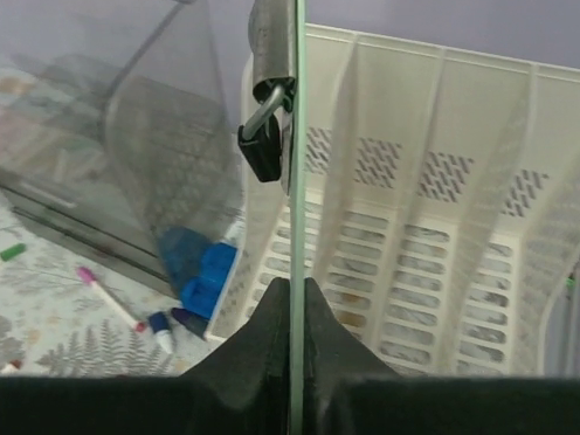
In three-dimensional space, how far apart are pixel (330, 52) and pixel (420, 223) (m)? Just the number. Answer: 0.276
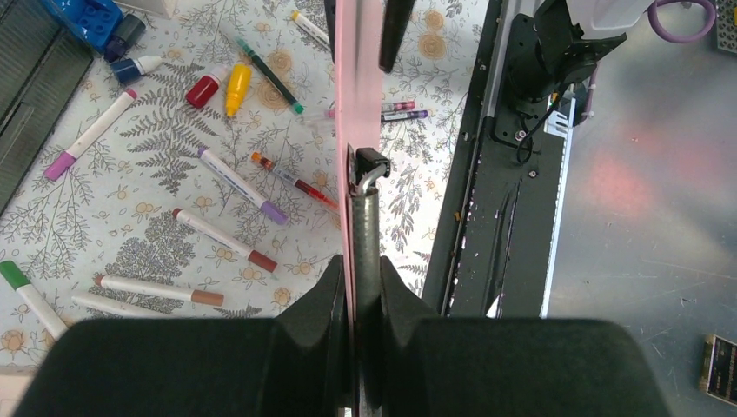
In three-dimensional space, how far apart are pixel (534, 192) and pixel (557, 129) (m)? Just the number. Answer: 0.102
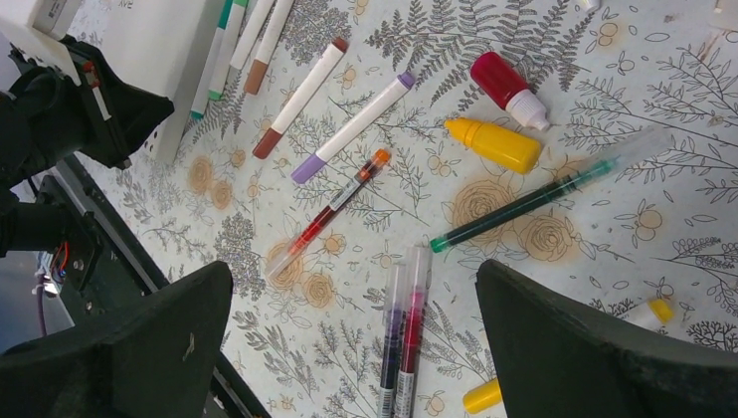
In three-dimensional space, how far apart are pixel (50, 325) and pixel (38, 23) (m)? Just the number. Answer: 0.470
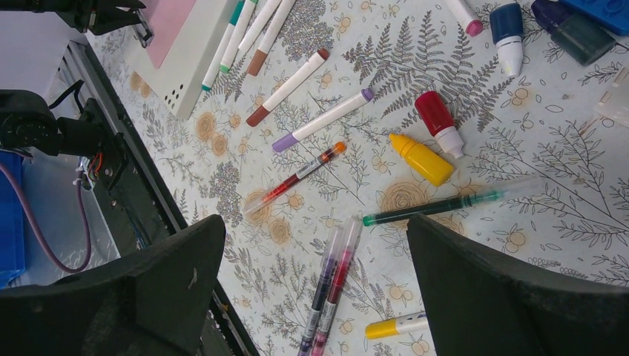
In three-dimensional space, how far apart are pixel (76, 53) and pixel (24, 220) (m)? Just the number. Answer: 0.420
